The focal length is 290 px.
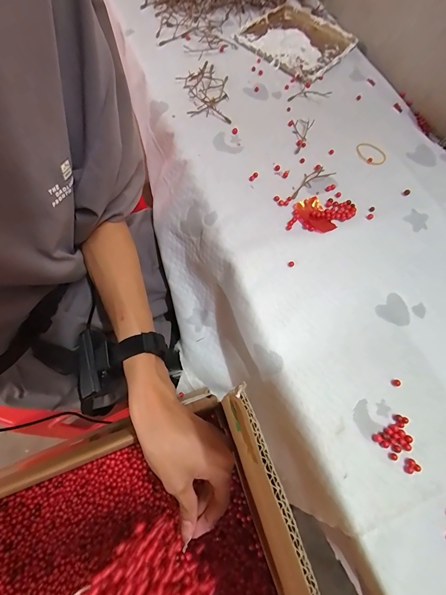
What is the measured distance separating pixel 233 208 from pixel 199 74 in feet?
0.973

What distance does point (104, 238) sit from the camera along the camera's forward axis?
1.122ft

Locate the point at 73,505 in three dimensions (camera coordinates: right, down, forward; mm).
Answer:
(-214, 297, 409)

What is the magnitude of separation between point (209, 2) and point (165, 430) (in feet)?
2.722

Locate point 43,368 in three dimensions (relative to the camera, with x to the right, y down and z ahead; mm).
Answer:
(-238, 94, 381)

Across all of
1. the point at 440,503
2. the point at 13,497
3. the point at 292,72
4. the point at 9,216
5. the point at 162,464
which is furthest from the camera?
the point at 292,72

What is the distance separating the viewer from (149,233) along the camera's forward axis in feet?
1.624

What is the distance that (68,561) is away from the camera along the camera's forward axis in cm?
41.1

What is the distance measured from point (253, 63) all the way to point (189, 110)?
191 millimetres

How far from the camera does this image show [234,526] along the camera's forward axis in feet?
1.237

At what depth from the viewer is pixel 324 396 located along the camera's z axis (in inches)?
12.69

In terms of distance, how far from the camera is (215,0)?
60.6 cm

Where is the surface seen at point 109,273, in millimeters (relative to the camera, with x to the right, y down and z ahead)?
(-131, -27, 332)

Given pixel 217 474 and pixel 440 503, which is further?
pixel 440 503

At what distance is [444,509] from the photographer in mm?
299

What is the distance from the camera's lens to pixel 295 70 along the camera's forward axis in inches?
21.32

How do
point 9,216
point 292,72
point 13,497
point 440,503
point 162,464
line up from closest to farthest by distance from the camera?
point 9,216 < point 162,464 < point 440,503 < point 13,497 < point 292,72

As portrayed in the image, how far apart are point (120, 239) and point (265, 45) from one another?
53.1cm

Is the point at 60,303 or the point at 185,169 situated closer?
the point at 60,303

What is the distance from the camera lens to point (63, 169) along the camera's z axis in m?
0.247

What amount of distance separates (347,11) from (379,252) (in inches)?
26.18

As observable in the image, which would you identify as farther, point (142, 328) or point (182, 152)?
point (182, 152)

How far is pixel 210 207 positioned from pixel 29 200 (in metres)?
0.225
